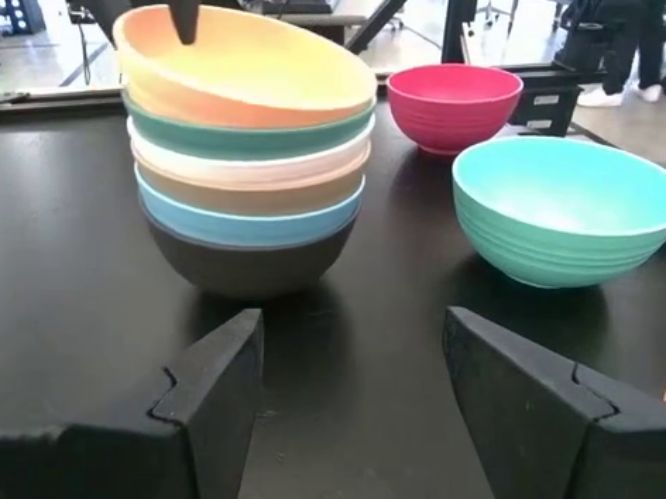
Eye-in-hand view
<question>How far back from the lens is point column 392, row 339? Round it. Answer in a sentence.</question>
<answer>From where the picture was taken, point column 392, row 339 is about 30 cm away.</answer>
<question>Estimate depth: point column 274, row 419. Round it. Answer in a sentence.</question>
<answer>The range from the camera to point column 274, row 419 is 25 cm.</answer>
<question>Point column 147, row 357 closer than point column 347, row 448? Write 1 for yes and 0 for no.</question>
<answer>0</answer>
